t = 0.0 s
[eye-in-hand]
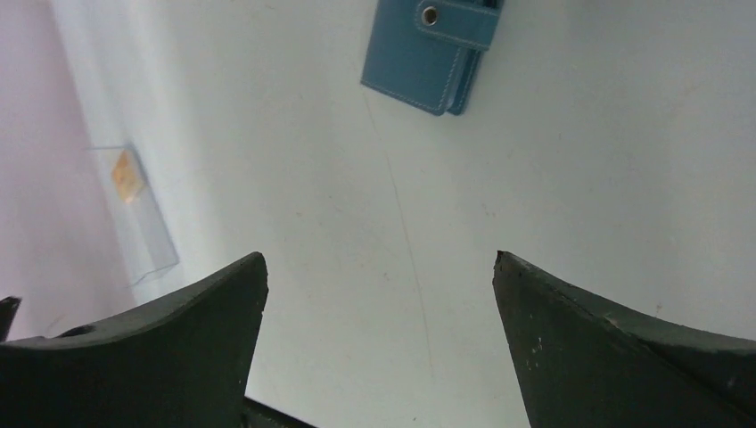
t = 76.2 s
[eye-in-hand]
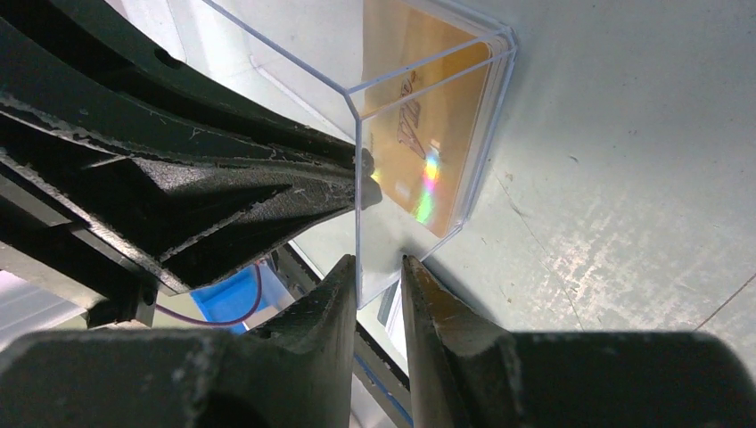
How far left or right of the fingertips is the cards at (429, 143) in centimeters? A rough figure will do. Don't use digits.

two centimetres to the right

